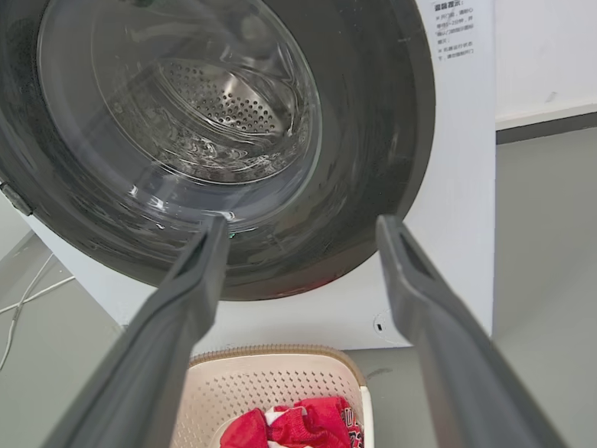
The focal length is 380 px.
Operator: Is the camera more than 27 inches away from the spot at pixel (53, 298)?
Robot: Yes.
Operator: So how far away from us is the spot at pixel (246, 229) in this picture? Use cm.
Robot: The camera is 46.8 centimeters from the spot at pixel (246, 229).
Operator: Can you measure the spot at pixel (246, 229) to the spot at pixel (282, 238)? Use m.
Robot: About 0.049 meters.
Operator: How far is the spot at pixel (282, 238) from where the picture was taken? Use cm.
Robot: The camera is 45.3 centimeters from the spot at pixel (282, 238).
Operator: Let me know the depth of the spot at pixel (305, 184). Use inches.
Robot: About 16.6 inches.
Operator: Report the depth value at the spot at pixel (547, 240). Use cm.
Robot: About 72.3 centimeters.
